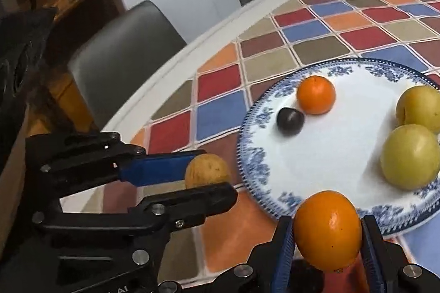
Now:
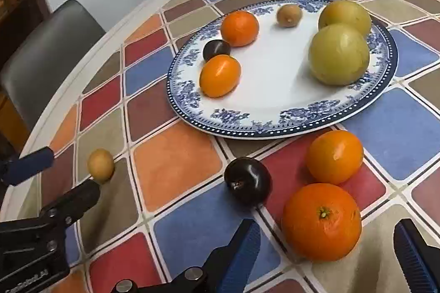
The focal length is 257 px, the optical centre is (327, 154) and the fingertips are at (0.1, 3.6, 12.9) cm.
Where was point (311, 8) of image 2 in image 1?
[392, 76]
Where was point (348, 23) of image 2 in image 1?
[424, 124]
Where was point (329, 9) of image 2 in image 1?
[409, 100]
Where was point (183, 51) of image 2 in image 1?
[256, 108]
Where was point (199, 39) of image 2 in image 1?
[273, 95]
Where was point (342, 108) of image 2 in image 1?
[404, 220]
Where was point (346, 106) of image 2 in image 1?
[407, 217]
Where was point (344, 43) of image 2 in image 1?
[418, 151]
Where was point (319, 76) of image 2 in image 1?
[388, 178]
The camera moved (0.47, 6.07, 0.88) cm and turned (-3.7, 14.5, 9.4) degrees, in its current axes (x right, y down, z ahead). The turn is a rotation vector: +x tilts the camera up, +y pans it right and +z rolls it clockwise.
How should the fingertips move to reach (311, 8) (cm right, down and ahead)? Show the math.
Same point in image 1: (392, 76)
Lens distortion: too large to triangulate
Depth ≈ 26.9 cm
Right of the camera ≈ -1.8 cm
Down from the camera ≈ -17.2 cm
Offset = (right, down, depth) - fingertips = (-1.8, -17.2, 26.9) - (0.1, 3.6, 12.9) = (-1.9, -20.8, 14.0) cm
Between the fingers? no
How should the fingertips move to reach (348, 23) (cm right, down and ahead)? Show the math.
Same point in image 1: (424, 124)
Lens distortion: too large to triangulate
Depth ≈ 19.8 cm
Right of the camera ≈ 1.8 cm
Down from the camera ≈ -11.0 cm
Offset = (right, down, depth) - fingertips = (1.8, -11.0, 19.8) - (0.1, 3.6, 12.9) = (1.7, -14.6, 6.9) cm
Between the fingers? no
